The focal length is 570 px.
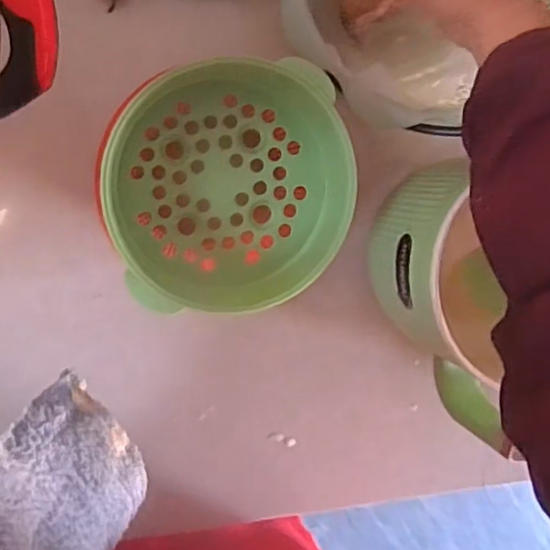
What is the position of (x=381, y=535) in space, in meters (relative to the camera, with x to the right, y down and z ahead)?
(0.221, 0.569, 1.409)

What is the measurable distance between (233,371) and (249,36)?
0.287 m

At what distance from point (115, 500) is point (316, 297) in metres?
0.241

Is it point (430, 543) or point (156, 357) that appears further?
point (430, 543)

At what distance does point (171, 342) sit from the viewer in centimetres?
48.6

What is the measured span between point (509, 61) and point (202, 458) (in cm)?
38.5

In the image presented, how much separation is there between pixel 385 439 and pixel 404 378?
57mm

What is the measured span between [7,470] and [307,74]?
11.55 inches

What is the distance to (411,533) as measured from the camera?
1472 millimetres

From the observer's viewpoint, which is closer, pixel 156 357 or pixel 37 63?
pixel 37 63

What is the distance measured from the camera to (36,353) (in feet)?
1.493

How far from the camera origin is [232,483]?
52.0 cm

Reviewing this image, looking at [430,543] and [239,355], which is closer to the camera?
[239,355]

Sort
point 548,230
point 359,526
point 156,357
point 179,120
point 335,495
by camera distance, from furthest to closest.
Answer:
point 359,526, point 335,495, point 156,357, point 179,120, point 548,230

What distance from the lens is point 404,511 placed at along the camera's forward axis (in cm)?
147.3

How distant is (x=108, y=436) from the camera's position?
36.7 cm

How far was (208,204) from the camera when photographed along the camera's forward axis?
0.427 metres

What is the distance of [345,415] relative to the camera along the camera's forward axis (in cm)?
54.8

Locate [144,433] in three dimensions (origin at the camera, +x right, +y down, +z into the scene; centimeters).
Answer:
(-11.5, 13.3, 49.7)

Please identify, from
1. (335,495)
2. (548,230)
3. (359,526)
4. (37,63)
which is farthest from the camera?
(359,526)

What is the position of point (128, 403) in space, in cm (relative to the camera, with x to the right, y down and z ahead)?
(-12.7, 10.7, 48.8)

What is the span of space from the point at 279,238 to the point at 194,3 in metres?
0.208

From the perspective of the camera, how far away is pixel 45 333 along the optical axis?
45.2 centimetres
